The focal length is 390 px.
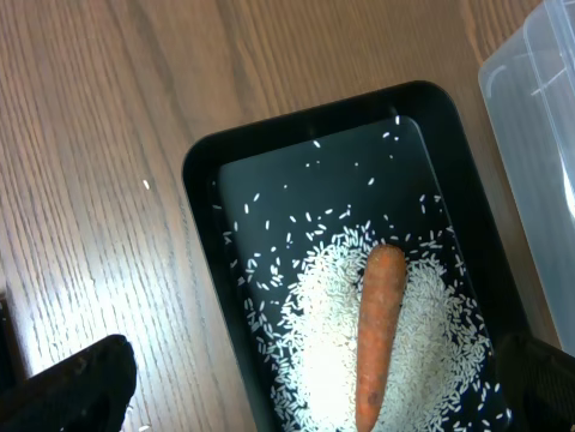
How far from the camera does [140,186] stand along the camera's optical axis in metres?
0.278

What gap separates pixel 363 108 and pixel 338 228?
0.087 m

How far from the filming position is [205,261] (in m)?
0.255

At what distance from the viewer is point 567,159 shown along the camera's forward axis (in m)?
0.226

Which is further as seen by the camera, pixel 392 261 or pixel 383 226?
pixel 383 226

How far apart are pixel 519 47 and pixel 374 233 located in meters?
0.157

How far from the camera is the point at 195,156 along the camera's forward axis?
251mm

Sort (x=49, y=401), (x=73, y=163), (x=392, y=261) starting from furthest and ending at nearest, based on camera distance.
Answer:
(x=73, y=163) > (x=392, y=261) > (x=49, y=401)

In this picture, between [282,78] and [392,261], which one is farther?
[282,78]

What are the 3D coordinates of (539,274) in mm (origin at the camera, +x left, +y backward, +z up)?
(-196, -288, -45)

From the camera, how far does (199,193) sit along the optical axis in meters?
0.268

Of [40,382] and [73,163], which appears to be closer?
[40,382]

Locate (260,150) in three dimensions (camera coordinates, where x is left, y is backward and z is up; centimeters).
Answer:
(1.9, -28.0, 4.7)

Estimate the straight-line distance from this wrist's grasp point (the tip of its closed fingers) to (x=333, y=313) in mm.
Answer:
185

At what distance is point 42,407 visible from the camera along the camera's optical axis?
0.068 metres

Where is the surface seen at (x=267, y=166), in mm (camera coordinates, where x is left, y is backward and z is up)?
(14, -282, 36)

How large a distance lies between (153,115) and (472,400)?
311mm

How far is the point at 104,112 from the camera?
28.2 centimetres

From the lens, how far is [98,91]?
0.283 m

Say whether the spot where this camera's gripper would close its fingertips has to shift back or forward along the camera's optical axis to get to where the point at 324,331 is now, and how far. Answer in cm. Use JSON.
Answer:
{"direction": "forward", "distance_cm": 17.8}

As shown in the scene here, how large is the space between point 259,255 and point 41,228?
147 mm

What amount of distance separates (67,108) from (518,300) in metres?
0.341

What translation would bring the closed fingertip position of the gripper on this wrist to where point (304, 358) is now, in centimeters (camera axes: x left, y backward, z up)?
(-0.7, -17.6, -6.5)

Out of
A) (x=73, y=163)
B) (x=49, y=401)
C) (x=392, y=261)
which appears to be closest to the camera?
(x=49, y=401)

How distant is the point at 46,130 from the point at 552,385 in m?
0.314

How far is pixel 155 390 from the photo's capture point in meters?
0.265

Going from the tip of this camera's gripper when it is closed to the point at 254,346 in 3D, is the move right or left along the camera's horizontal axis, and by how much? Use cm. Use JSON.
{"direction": "left", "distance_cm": 2.8}
